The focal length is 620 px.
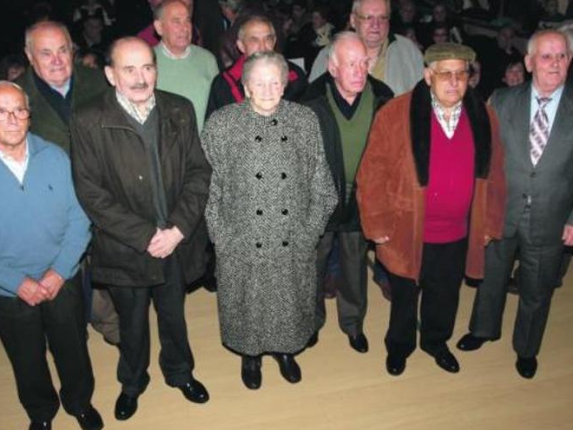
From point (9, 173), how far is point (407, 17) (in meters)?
8.10

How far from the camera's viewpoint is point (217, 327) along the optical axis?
4.04 meters

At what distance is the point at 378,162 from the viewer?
3177 mm

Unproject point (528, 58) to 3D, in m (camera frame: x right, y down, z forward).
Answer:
(1.23, -0.79, 3.17)

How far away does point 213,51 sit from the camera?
18.6ft

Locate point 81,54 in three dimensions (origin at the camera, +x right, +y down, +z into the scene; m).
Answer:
(-1.41, -1.10, 4.26)

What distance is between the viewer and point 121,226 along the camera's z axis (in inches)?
110

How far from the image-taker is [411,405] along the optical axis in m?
3.38

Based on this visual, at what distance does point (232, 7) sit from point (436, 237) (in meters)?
2.92

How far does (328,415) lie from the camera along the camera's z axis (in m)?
3.30

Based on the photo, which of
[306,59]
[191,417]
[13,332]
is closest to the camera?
[13,332]

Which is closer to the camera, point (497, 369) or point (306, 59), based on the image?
point (497, 369)

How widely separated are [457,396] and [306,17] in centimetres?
732

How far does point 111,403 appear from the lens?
11.0 feet

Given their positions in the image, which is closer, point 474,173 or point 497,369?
point 474,173

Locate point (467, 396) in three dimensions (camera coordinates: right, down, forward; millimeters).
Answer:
(998, 1001, 3440)

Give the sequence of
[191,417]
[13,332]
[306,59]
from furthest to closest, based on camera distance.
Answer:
[306,59]
[191,417]
[13,332]

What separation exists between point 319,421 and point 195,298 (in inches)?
57.7

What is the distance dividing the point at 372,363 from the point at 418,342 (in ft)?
1.21

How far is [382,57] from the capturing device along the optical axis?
13.6 feet

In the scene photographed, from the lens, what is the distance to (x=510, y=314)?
13.9 ft

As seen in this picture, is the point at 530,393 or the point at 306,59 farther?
the point at 306,59

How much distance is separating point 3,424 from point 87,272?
91 cm
